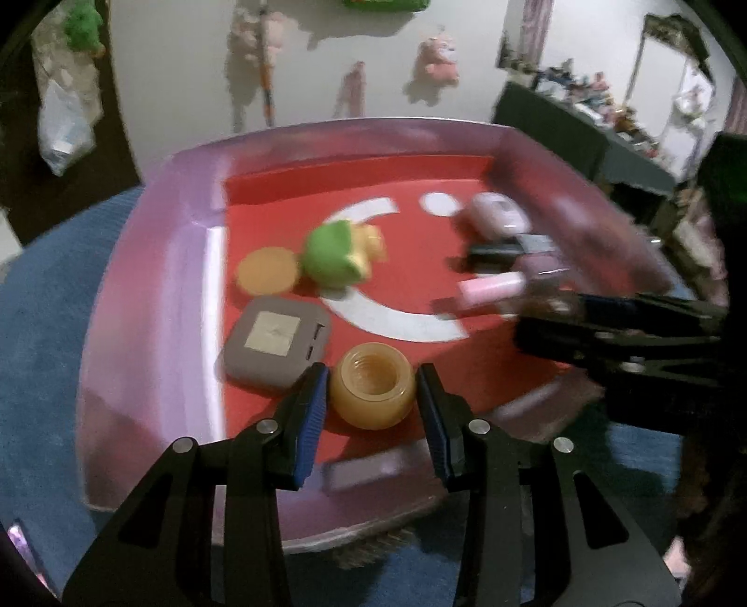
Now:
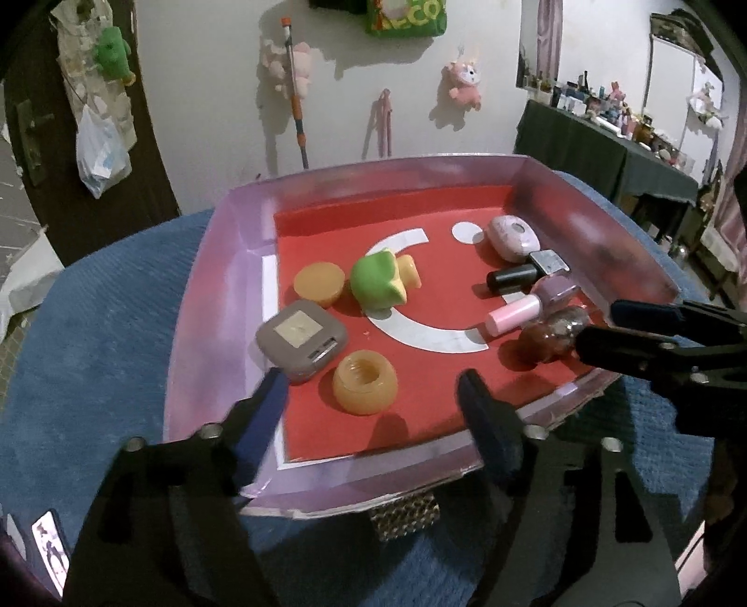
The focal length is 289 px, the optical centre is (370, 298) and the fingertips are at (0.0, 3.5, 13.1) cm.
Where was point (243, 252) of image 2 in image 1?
[187, 224]
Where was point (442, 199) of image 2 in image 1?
[414, 167]
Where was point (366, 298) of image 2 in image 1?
[320, 275]
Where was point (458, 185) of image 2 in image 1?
[432, 152]
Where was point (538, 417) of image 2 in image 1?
[530, 416]
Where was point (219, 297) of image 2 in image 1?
[152, 277]
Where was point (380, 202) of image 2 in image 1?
[343, 167]
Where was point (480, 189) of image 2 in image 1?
[457, 158]
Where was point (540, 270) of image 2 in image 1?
[523, 250]
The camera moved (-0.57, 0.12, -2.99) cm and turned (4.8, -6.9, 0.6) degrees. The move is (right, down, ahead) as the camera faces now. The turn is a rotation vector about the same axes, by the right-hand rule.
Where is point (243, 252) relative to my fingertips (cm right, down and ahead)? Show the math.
In image 1: (187, 224)
Lens distortion: too large to triangulate
Depth by eye ~ 24.9 cm
Right of the camera ~ -11.9 cm
Down from the camera ~ -4.3 cm
From the fingertips = (right, down, depth) - fingertips = (-11.9, -4.3, 24.9) - (0.0, 3.5, 13.1) = (-11.9, -7.8, 11.8) cm
Would the fingertips close on that exact spot? no
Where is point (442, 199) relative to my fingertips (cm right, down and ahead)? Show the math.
In image 1: (414, 167)
Lens distortion: small
Without the rotation = (414, 167) rotated by (-4.8, 6.9, -0.6) degrees = (447, 192)
Parallax in y = 192 - 199 = -7 px, too small to triangulate
Depth by eye ~ 27.4 cm
Right of the camera ~ 7.2 cm
Down from the camera ~ -10.0 cm
From the fingertips = (right, down, depth) - fingertips = (7.2, -10.0, 27.4) - (0.0, 3.5, 13.1) = (7.2, -13.5, 14.3) cm
Would the fingertips close on that exact spot? no
